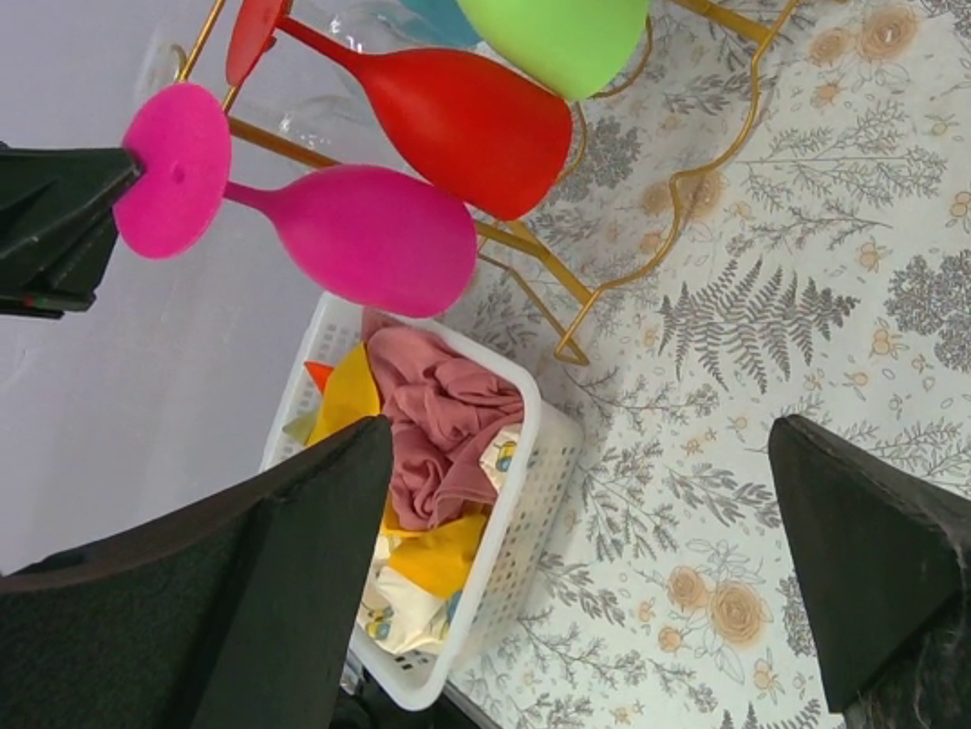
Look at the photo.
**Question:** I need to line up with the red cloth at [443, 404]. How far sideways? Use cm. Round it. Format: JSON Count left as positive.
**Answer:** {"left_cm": 11}

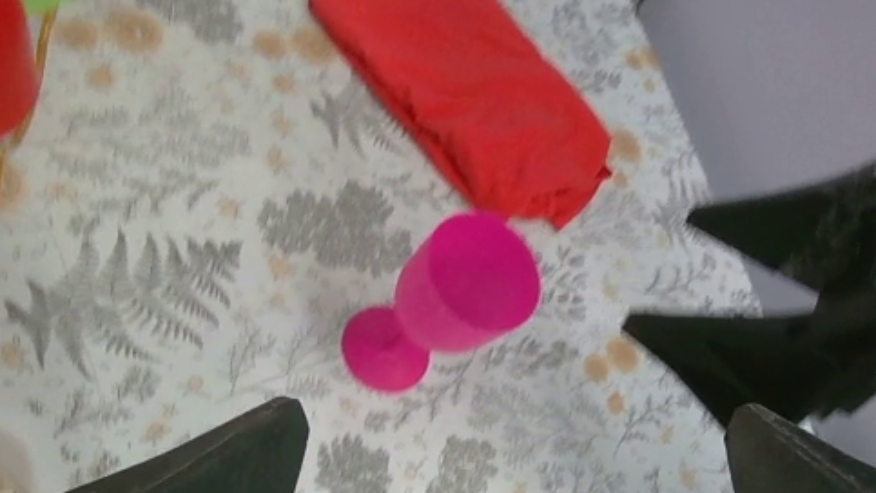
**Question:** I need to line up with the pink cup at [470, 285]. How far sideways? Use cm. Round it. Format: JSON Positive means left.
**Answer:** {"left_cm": 3}

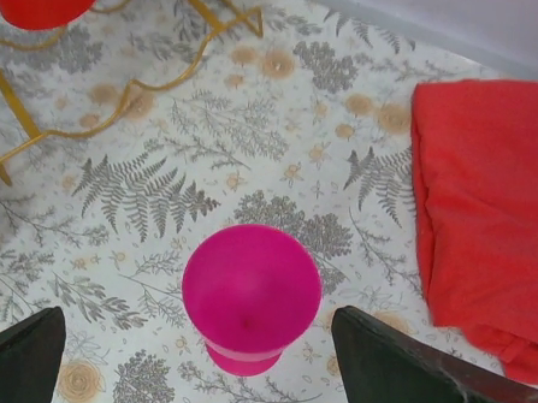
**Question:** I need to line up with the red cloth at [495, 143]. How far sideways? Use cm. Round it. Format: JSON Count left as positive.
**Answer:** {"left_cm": -29}

